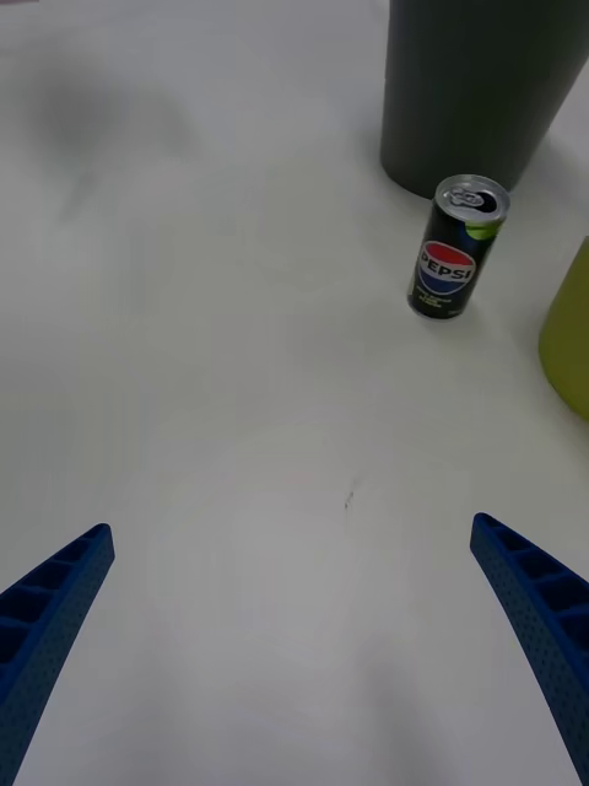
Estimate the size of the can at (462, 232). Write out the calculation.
Physical size ≈ 11.1 cm
Edge pixels: (438, 318), (479, 176)
Size in pixels = √((479 - 438)² + (318 - 176)²) = 148 px
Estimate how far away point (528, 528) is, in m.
0.32
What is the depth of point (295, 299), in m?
0.41
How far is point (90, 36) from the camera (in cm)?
64.7
